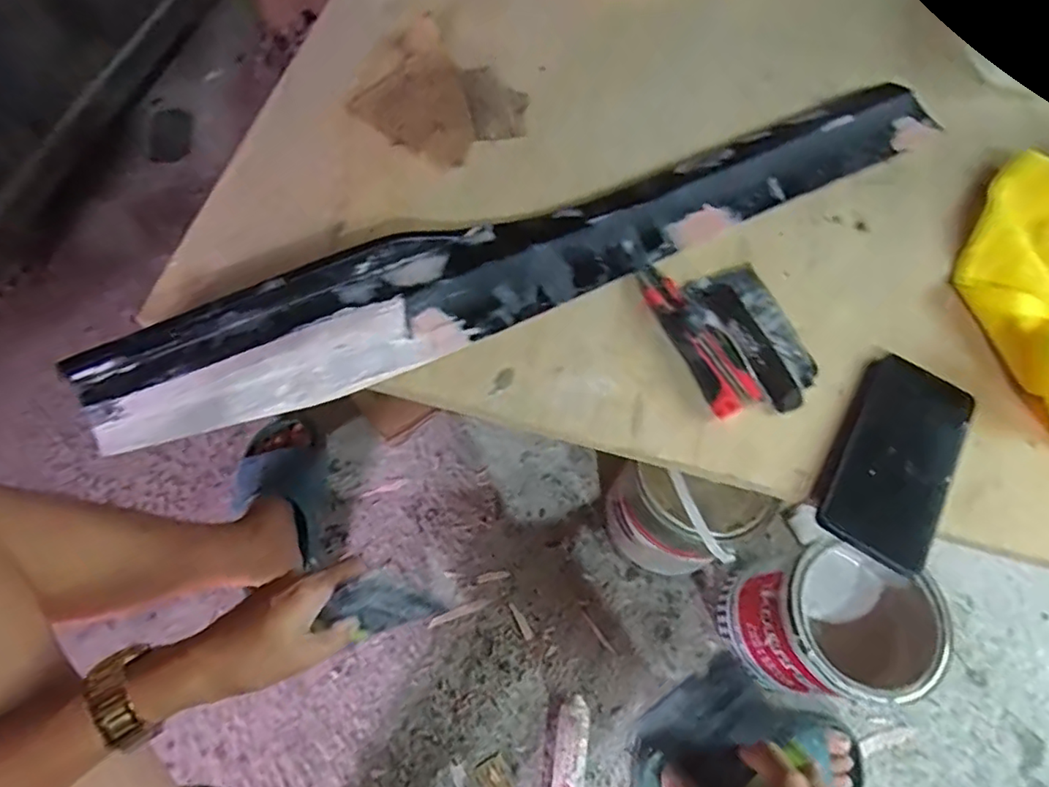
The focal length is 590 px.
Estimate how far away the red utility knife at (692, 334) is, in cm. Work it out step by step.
Edge pixels: (651, 266), (739, 413)
Real span parallel to the image plane ≈ 13.6 cm
Span in the image = √((739 − 651)² + (413 − 266)²) = 171 px
Distance = focal length × real span ÷ span in the image = 590 × 13.6 ÷ 171 = 46.9 cm
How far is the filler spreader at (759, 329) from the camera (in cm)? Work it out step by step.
Edge pixels: (700, 277), (800, 405)
Real span parallel to the image plane ≈ 13.4 cm
Span in the image = √((800 − 700)² + (405 − 277)²) = 162 px
Distance = focal length × real span ÷ span in the image = 590 × 13.4 ÷ 162 = 48.8 cm
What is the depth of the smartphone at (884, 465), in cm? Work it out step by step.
Edge pixels: (933, 374), (857, 549)
Real span parallel to the image plane ≈ 14.6 cm
Span in the image = √((933 − 857)² + (549 − 374)²) = 191 px
Distance = focal length × real span ÷ span in the image = 590 × 14.6 ÷ 191 = 45.1 cm
